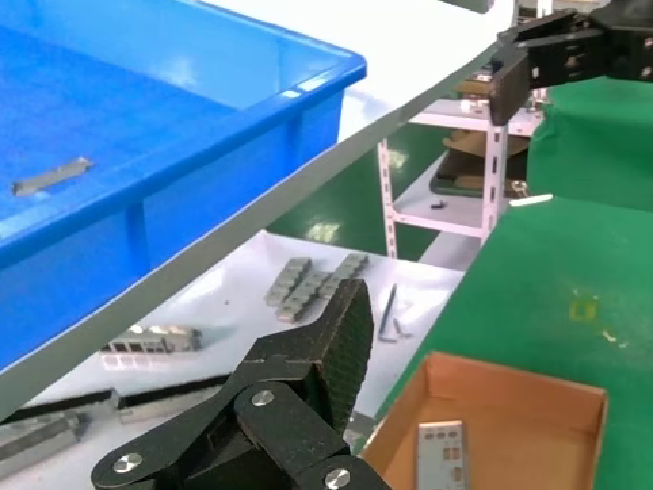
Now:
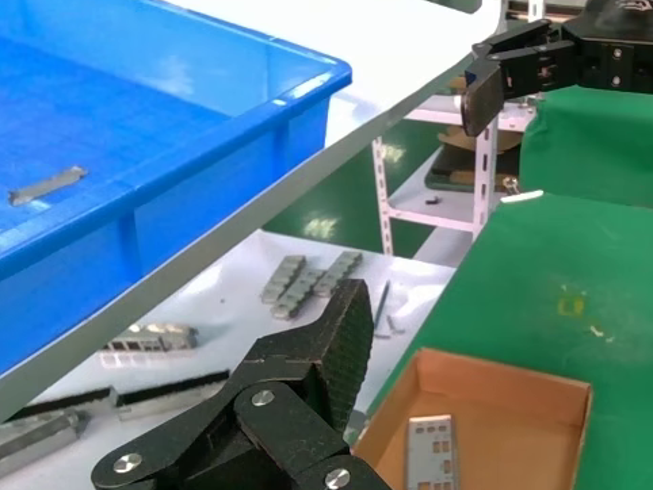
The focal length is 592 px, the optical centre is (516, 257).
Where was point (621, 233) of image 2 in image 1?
[632, 237]
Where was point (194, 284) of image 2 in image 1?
[197, 286]
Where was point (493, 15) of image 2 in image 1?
[507, 14]
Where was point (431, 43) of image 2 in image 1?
[443, 41]
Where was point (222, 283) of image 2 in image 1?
[226, 285]
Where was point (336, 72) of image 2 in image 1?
[351, 65]
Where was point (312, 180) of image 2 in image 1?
[322, 177]
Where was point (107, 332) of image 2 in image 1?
[111, 329]
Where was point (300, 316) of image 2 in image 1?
[304, 318]
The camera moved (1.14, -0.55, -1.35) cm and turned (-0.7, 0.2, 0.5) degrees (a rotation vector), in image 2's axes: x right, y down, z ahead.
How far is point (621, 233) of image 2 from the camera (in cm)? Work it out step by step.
Match in image 1: (632, 237)
Lens distortion: small
Corrected for the turn = (632, 237) rotated by (0.7, -0.2, -0.5) degrees = (630, 229)
Disparity in x = 630 − 621 = 9 px, too small to triangulate
Depth ≈ 90.1 cm
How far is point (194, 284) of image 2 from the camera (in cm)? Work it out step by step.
Match in image 1: (197, 286)
Lens distortion: small
Corrected for the turn = (197, 286) rotated by (0.7, -0.2, -0.5) degrees = (195, 282)
Disparity in y = 282 − 284 = -2 px, too small to triangulate
Depth ≈ 93.4 cm
